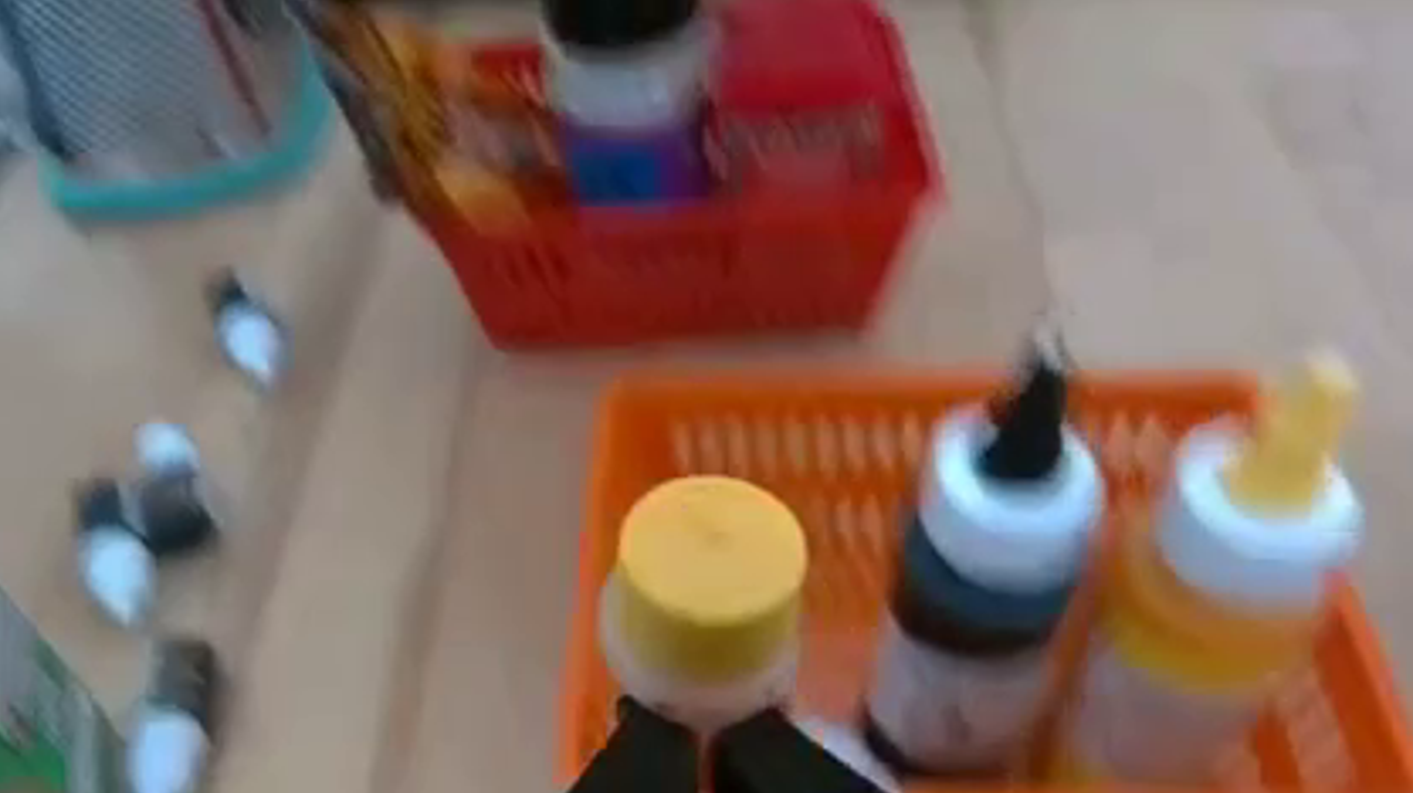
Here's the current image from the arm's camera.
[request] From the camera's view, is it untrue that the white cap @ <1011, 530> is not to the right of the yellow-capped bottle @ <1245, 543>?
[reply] no
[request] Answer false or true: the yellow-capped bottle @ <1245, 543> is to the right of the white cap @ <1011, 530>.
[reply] true
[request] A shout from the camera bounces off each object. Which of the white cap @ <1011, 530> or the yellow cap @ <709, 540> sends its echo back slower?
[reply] the white cap
